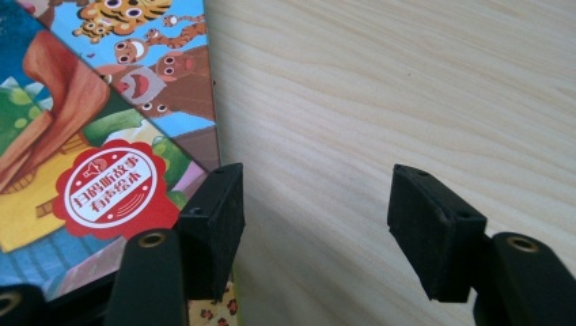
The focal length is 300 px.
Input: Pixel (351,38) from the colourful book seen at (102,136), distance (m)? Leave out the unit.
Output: 0.156
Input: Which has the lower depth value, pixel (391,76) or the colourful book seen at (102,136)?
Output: colourful book seen at (102,136)
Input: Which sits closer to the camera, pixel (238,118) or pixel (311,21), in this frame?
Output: pixel (238,118)
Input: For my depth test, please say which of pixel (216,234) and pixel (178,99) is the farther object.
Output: pixel (178,99)
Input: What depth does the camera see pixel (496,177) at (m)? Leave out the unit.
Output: 0.149
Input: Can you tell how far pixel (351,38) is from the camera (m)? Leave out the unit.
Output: 0.194
